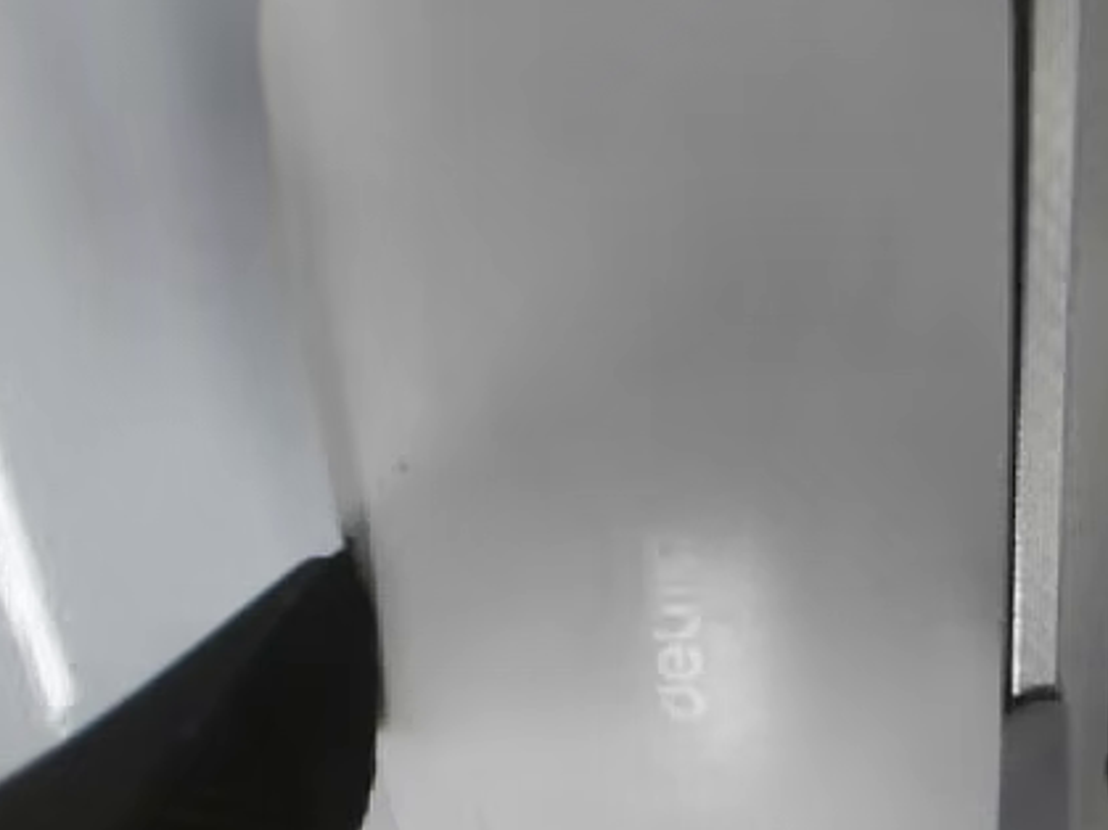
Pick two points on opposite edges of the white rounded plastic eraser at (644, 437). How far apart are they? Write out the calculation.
Actual size ≈ 5.8 cm
Endpoints: (337, 437), (1006, 437)
Size in the image = 1006 - 337 = 669 px
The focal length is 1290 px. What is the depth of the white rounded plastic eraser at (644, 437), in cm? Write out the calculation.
Distance from the camera = focal length * actual size / size in the image = 1290 * 5.8 / 669 = 11.2 cm
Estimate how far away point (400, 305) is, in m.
0.109
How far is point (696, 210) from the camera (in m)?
0.106
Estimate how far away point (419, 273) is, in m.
0.108
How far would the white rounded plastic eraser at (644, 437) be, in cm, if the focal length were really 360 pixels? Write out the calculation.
Distance from the camera = focal length * actual size / size in the image = 360 * 5.8 / 669 = 3.1 cm
